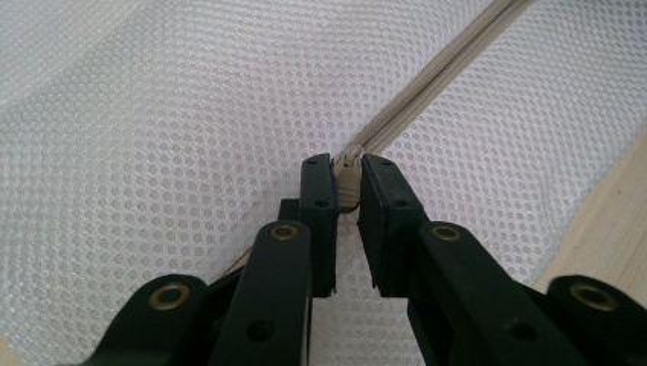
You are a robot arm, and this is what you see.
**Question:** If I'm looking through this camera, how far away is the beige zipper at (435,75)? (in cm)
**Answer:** Roughly 15.0 centimetres

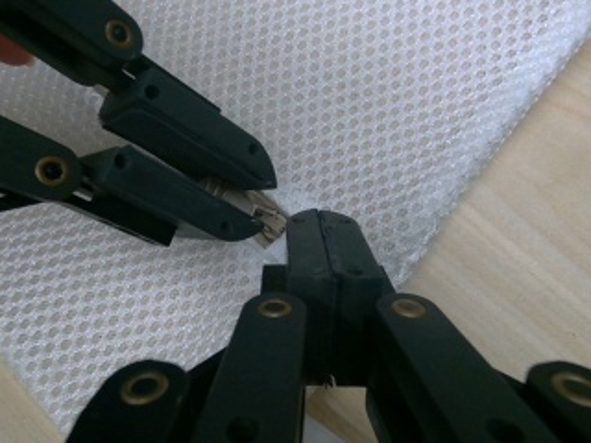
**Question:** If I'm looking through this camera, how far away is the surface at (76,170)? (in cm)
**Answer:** Roughly 6.8 centimetres

